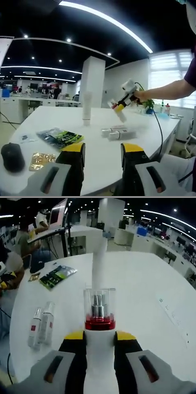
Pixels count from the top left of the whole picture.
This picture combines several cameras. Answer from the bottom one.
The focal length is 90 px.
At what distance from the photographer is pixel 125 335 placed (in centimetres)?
9.3

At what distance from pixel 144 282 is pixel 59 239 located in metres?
1.756

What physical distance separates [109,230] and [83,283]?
14.386ft

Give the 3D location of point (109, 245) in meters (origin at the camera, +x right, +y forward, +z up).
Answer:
(0.421, 2.805, 1.854)

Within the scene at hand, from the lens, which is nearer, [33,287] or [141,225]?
[33,287]

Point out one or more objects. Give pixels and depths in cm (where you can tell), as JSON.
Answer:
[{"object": "pump bottle", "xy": [99, 320], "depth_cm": 9.9}, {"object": "tall tube", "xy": [99, 263]}, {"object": "table", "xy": [143, 300], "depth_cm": 28.9}]

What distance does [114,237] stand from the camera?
9.761 ft

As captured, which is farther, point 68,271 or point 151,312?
point 68,271

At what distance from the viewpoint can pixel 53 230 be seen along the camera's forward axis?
388mm

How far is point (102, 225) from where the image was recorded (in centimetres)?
319.8

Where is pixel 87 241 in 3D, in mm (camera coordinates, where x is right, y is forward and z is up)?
(-240, 1638, 1207)

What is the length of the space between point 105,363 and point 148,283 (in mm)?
375

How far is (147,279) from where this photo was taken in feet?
1.230

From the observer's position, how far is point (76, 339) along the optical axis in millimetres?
84

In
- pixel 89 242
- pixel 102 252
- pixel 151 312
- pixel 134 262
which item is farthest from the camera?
pixel 89 242

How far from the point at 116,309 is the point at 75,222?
208.97 inches

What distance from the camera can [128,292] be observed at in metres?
0.310

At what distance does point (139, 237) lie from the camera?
6.353 feet
